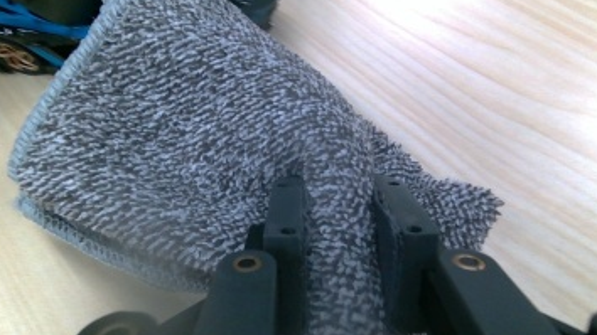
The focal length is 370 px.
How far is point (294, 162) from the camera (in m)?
0.090
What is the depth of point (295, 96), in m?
0.097
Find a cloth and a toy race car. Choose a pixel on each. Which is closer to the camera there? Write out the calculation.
Cloth: pixel (181, 133), depth ≈ 9.0 cm
Toy race car: pixel (10, 53), depth ≈ 16.4 cm
Comparison: 9.0 < 16.4
Closer: cloth
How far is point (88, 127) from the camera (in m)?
0.088
